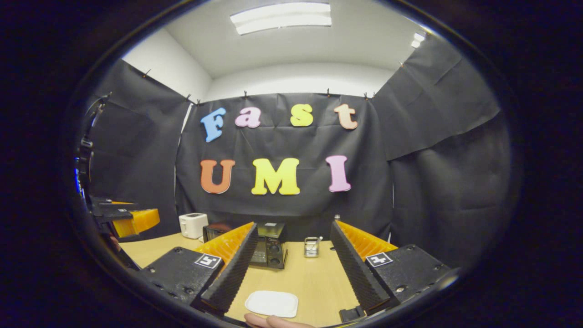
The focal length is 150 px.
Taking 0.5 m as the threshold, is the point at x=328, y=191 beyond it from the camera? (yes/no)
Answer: yes
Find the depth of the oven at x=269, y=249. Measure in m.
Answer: It's roughly 0.471 m from the lens.
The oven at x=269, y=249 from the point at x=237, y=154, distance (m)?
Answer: I get 0.896 m.
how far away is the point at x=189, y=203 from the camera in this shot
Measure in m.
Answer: Estimated at 1.018 m.
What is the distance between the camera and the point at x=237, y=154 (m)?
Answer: Approximately 1.134 m.
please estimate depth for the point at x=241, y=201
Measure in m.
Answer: Estimated at 1.022 m.
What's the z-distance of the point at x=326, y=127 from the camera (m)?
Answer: 1.172 m from the camera.
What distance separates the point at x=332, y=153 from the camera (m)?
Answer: I'd estimate 1.099 m.
